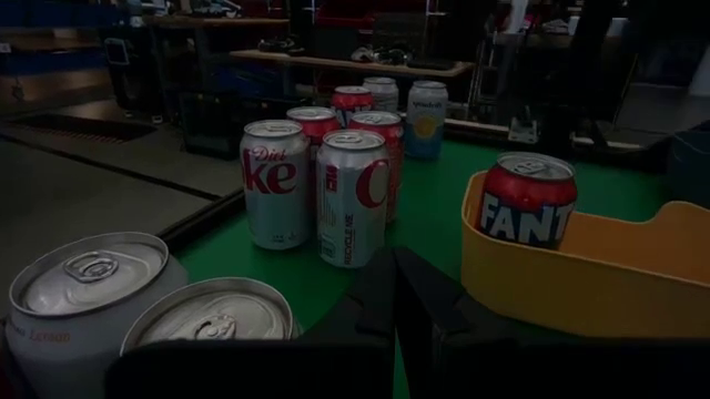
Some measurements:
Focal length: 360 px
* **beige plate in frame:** no
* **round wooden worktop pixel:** round wooden worktop not visible
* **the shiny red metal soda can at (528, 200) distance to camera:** 25.5 centimetres
